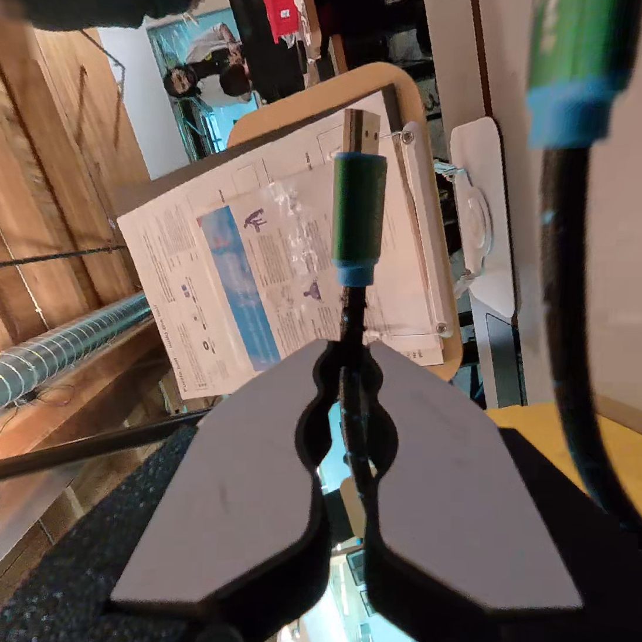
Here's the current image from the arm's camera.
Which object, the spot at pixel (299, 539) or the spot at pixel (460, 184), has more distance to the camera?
That would be the spot at pixel (460, 184).
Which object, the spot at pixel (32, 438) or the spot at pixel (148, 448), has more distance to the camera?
That would be the spot at pixel (148, 448).
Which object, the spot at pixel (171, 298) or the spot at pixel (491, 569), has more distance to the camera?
That would be the spot at pixel (171, 298).
